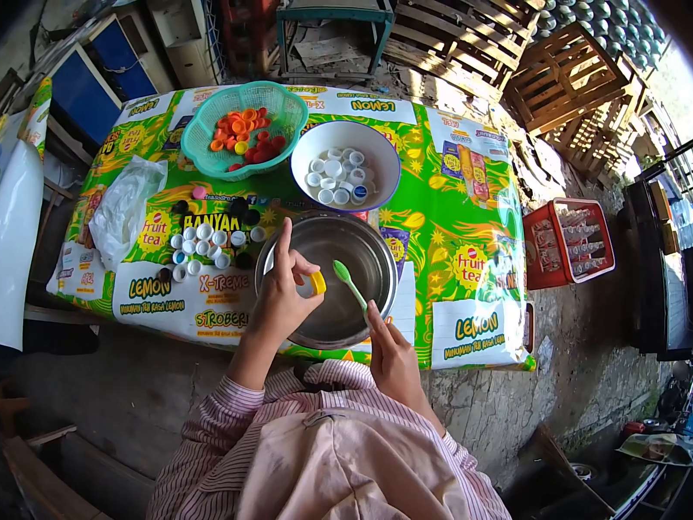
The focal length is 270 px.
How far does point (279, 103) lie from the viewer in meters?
0.53

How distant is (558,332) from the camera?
1423mm

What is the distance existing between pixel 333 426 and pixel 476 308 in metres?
0.42

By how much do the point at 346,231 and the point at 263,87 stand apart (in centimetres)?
39.9

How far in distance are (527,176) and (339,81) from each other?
1487 mm

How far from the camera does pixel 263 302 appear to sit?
28.7cm

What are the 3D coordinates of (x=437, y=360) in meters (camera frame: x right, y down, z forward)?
(0.182, 0.196, 0.481)

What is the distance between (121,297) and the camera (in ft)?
1.38

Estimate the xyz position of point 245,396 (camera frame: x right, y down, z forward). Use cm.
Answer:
(-12.0, 16.3, 27.4)

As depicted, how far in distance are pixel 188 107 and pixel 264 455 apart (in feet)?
2.59

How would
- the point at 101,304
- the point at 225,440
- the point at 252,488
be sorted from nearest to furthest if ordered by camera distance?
the point at 252,488 < the point at 225,440 < the point at 101,304

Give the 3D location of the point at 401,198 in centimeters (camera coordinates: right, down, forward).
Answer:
(11.7, -13.1, 55.4)

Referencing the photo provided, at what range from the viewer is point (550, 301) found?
1.43 m

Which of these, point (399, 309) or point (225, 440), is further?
point (399, 309)

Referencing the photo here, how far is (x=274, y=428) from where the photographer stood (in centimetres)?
19.9

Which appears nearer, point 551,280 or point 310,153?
point 310,153

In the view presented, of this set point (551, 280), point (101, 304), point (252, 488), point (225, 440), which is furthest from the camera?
point (551, 280)

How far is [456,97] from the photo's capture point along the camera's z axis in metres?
1.68

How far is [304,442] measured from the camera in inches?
7.48

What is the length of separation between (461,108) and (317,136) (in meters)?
1.73

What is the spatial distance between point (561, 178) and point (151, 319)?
2.70 m

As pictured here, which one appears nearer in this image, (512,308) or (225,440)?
(225,440)

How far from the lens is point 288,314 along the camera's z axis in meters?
0.29
